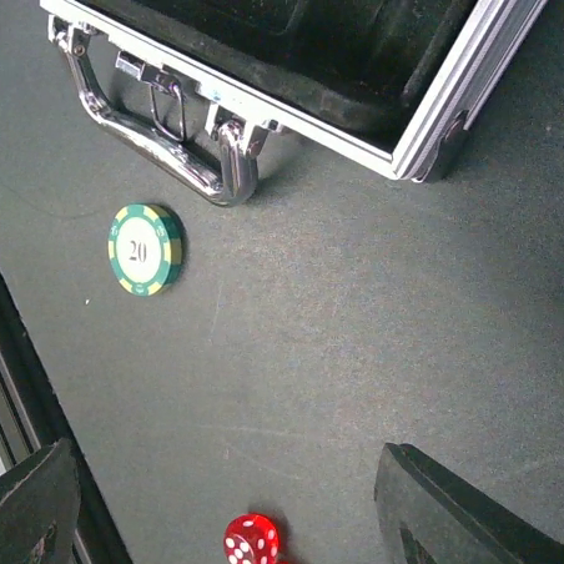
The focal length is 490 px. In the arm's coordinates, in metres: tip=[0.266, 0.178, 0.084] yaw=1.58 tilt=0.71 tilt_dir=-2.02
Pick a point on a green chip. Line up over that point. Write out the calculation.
Green chip: pixel (146, 250)
Where the gripper would land: (375, 374)
Gap right in the picture: about -0.099 m
Gap up in the picture: about 0.037 m
Picture right, in the arm's axes = (cos(yaw), sin(yaw)) = (cos(1.58), sin(1.58)) = (-0.009, 1.000)
Picture up, in the arm's axes = (-sin(yaw), cos(yaw)) = (-1.000, -0.009)
Move = gap right * picture right + gap up * picture up = -0.099 * (-0.009, 1.000) + 0.037 * (-1.000, -0.009) = (-0.036, -0.099) m
Goal = tip + move = (0.266, 0.178) + (-0.036, -0.099) = (0.230, 0.079) m
Distance to move = sqrt((-0.036)^2 + (-0.099)^2) = 0.105 m
Lined up before the move (within 0.02 m)? 0.105 >= 0.02, so no
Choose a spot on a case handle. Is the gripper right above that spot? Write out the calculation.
Case handle: pixel (161, 136)
Where the gripper would land: (375, 374)
Gap right in the picture: about -0.089 m
Gap up in the picture: about 0.082 m
Picture right, in the arm's axes = (cos(yaw), sin(yaw)) = (cos(1.58), sin(1.58)) = (-0.009, 1.000)
Picture up, in the arm's axes = (-sin(yaw), cos(yaw)) = (-1.000, -0.009)
Move = gap right * picture right + gap up * picture up = -0.089 * (-0.009, 1.000) + 0.082 * (-1.000, -0.009) = (-0.081, -0.090) m
Goal = tip + move = (0.266, 0.178) + (-0.081, -0.090) = (0.185, 0.088) m
Distance to move = sqrt((-0.081)^2 + (-0.090)^2) = 0.121 m
Lined up (within 0.02 m)? 0.121 >= 0.02, so no
